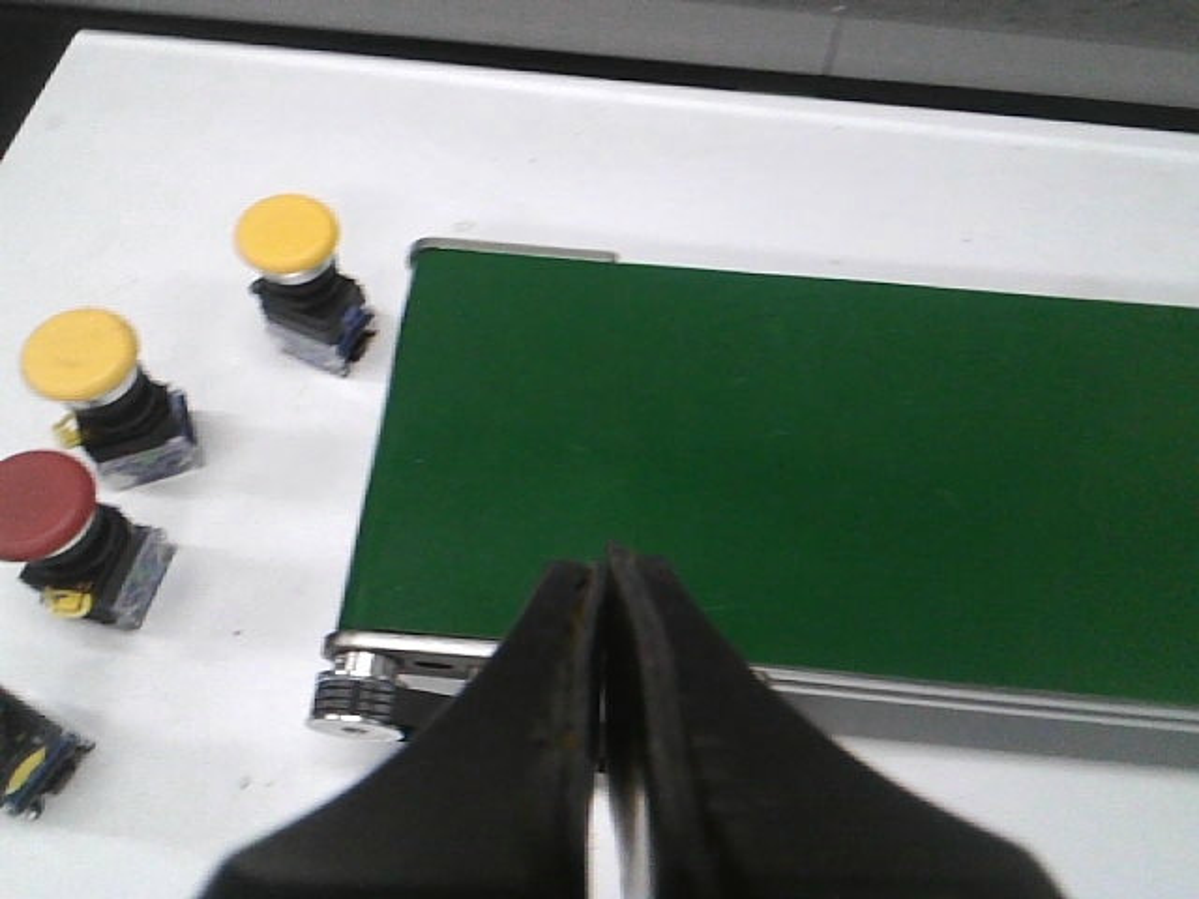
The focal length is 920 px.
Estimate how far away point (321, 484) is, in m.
0.374
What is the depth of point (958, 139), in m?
0.490
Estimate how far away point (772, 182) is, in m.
0.469
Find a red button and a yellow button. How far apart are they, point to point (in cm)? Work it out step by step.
Red button: at (47, 487), depth ~ 28.8 cm
Yellow button: at (81, 351), depth ~ 31.3 cm
Offset in the image plane ~ 4.4 cm
Depth offset = 31.3 - 28.8 = 2.5 cm
Total distance = sqrt(offset in the image plane**2 + depth offset**2) = sqrt(4.4**2 + 2.5**2) = 5.1 cm
